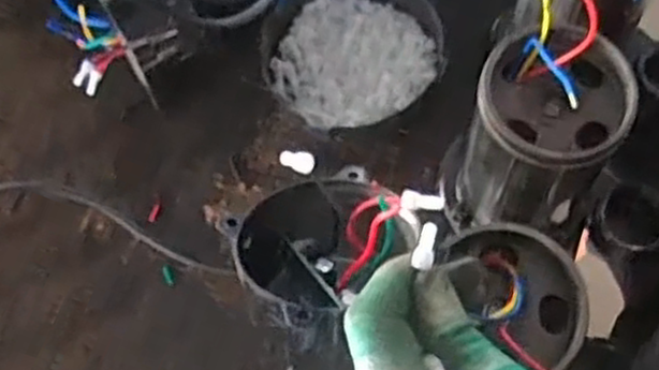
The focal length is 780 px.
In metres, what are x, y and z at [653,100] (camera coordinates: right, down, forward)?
(0.262, -0.069, 0.611)

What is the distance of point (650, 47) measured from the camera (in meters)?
0.622

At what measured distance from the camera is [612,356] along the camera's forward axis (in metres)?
0.527

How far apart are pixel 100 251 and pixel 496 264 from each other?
0.349 m

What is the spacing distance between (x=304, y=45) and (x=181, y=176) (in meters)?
0.174

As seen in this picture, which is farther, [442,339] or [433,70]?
[433,70]

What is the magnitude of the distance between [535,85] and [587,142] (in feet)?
0.156

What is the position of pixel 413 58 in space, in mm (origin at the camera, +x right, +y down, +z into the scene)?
(70, -104, 638)

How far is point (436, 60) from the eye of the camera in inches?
25.01

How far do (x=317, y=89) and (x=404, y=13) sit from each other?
10.0 cm

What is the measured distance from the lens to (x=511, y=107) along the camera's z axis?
18.28 inches

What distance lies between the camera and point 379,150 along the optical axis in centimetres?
68.4

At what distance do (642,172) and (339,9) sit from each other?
281 millimetres

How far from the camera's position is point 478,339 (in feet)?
1.100

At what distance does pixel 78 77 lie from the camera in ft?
2.147

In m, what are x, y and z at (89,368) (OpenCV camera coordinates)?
(-0.181, 0.140, 0.608)

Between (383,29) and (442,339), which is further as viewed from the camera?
(383,29)

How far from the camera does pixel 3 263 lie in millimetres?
646

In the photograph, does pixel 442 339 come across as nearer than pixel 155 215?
Yes

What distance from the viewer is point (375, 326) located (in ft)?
1.070

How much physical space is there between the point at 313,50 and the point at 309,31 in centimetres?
1.7
